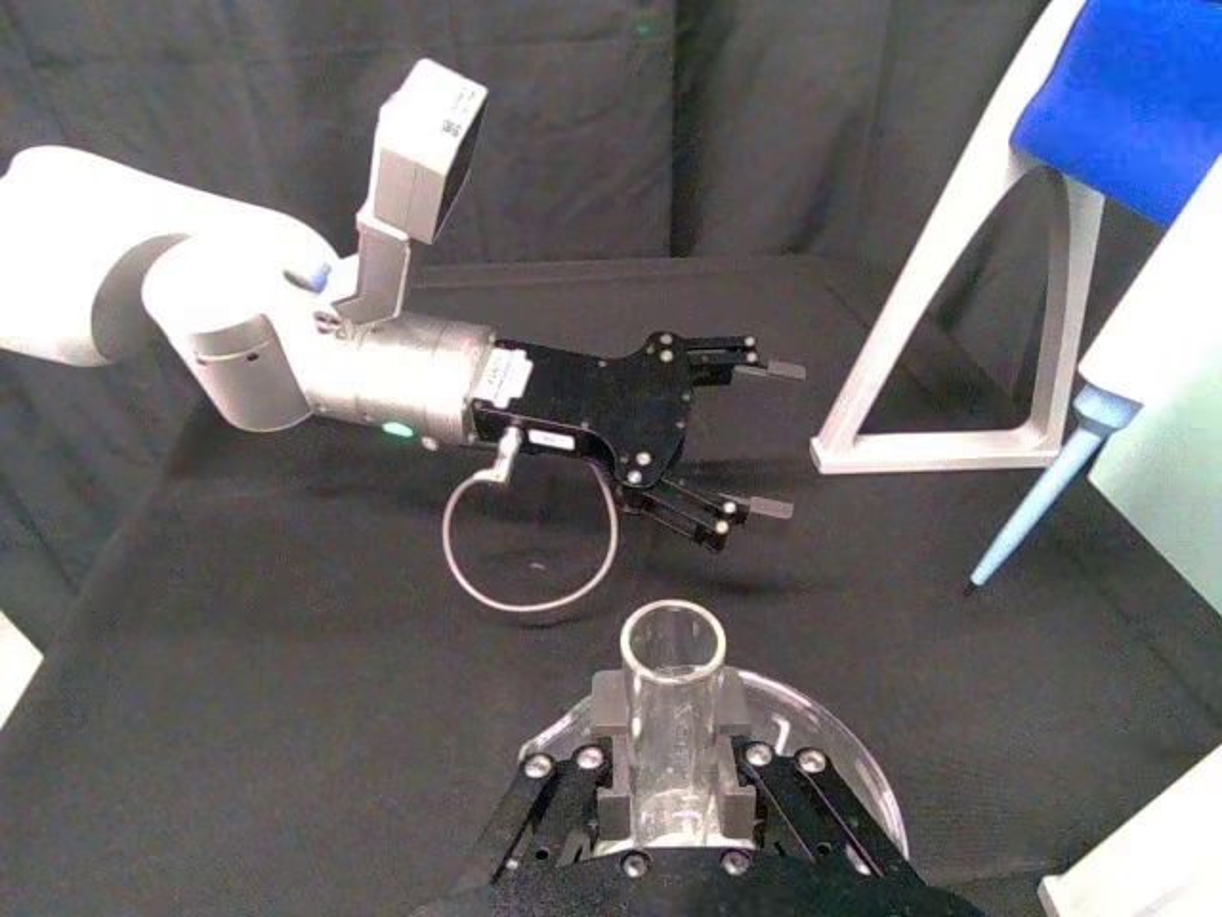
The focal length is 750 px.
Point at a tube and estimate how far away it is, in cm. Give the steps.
Location: (673, 644)
Endpoints: (631, 723), (715, 723)
Apparent span = 715 - 631 = 84 px
Real span ~ 1.6 cm
Distance from the camera = focal length * real span / apparent span = 750 * 1.6 / 84 = 14.3 cm
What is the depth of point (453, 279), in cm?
72.0
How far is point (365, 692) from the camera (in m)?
0.351
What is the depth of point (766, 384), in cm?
56.7
